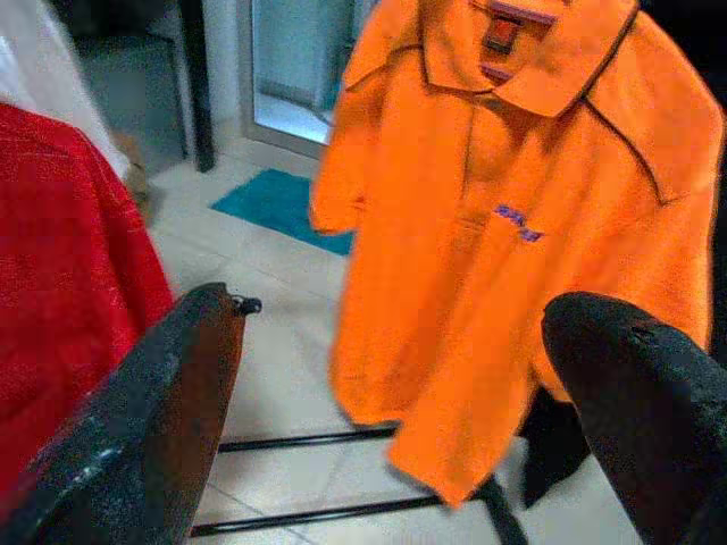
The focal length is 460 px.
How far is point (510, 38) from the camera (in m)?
0.400
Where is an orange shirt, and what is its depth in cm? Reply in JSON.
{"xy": [493, 198], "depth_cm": 47.4}
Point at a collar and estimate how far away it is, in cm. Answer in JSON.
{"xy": [582, 42], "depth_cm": 36.3}
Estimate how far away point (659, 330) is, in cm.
7.6
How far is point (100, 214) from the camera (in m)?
0.377
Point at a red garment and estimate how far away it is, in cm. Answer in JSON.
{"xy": [59, 354], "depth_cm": 38.1}
